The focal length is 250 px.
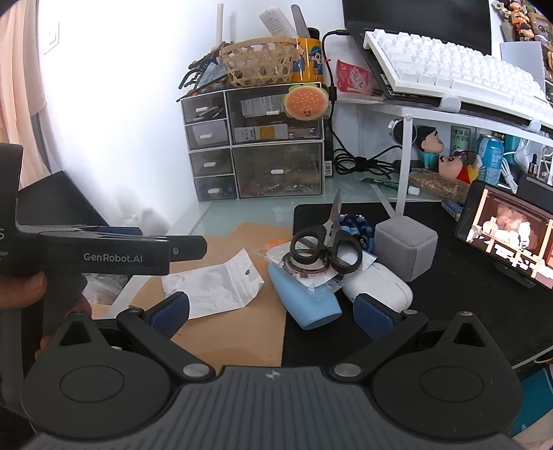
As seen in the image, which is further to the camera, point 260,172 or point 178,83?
point 178,83

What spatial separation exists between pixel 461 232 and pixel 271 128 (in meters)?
0.30

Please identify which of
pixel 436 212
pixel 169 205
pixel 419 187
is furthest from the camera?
pixel 169 205

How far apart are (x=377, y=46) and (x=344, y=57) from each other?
20.4 centimetres

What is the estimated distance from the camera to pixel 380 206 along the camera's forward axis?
364 millimetres

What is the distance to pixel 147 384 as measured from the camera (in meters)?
0.05

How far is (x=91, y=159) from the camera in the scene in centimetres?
58.9

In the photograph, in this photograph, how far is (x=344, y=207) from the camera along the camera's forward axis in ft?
1.22

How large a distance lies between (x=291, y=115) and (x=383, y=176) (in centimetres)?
24.1

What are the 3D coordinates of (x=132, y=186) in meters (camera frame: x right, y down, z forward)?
(-0.386, -0.129, 0.623)

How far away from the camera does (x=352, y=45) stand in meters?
0.40

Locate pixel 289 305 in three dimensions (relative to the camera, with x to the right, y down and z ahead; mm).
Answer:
(13, 55, 193)

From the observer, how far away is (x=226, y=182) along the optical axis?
1.394 feet

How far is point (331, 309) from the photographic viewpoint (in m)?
0.18

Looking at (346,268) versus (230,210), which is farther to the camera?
(230,210)

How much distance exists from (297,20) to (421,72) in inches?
9.60

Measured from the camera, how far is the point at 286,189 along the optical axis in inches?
16.58

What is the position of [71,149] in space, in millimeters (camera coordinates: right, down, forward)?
(-621, -258, 575)

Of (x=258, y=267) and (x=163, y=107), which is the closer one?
(x=258, y=267)

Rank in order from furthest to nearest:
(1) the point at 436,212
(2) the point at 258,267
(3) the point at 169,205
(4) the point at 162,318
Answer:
(3) the point at 169,205
(1) the point at 436,212
(2) the point at 258,267
(4) the point at 162,318

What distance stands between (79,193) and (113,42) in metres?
0.47

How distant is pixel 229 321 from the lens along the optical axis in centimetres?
20.5

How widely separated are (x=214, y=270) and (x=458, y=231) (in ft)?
0.93
